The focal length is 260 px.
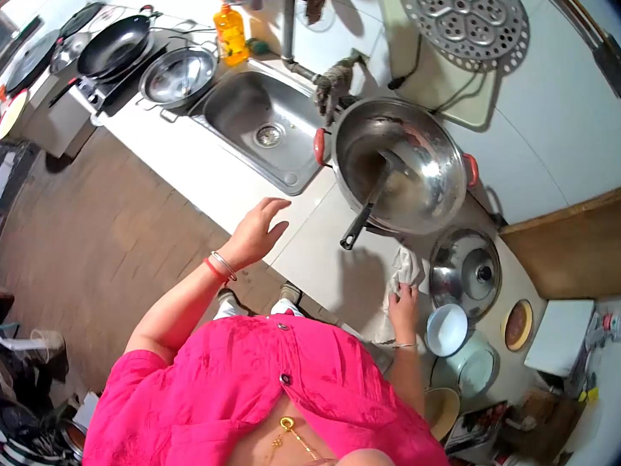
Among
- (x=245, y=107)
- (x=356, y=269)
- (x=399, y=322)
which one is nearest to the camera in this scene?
(x=399, y=322)

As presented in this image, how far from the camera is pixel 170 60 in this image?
0.66 meters

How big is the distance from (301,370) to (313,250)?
0.44 metres

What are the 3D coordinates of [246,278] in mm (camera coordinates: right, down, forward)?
(-345, 249, 1375)

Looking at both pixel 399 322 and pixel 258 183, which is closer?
pixel 399 322

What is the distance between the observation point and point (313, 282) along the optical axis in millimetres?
669

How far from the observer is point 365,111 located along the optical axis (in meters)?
0.65

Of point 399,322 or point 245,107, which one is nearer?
point 399,322

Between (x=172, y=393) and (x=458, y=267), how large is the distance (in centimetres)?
79.7

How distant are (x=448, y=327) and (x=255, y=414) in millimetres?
662

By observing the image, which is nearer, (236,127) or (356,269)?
(356,269)

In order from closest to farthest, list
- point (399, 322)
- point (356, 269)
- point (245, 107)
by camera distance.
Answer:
point (399, 322) → point (356, 269) → point (245, 107)

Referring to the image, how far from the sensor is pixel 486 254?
27.13 inches

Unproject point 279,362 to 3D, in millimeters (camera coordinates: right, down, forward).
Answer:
(-32, 143, 263)

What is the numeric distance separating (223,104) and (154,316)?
743mm

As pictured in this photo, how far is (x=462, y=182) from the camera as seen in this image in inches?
21.41

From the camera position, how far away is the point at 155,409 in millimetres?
167

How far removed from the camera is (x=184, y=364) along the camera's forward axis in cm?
23.6

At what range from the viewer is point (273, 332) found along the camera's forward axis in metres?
0.31

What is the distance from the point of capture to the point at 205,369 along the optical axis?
0.754 feet

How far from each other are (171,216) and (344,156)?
3.663ft

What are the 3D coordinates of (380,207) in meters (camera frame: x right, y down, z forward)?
(0.179, -0.064, 0.648)

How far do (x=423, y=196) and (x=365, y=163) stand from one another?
17.7 cm
